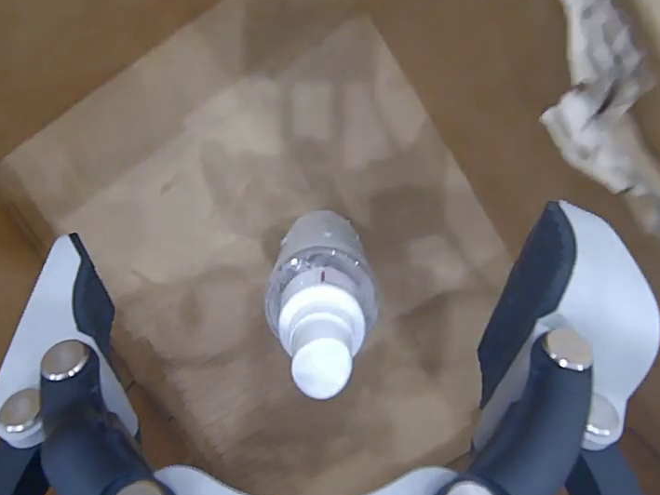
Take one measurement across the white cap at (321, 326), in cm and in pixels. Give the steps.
Real span ~ 3.0 cm
Opposite edges: (321, 284), (321, 398)
Apparent span = 398 - 284 = 114 px
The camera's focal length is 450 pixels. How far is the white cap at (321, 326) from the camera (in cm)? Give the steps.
Depth = focal length * real span / apparent span = 450 * 3.0 / 114 = 11.8 cm
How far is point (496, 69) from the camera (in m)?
0.138
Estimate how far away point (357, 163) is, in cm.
23.6
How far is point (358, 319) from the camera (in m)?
0.127
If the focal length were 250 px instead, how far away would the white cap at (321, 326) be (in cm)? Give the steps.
Depth = focal length * real span / apparent span = 250 * 3.0 / 114 = 6.6 cm
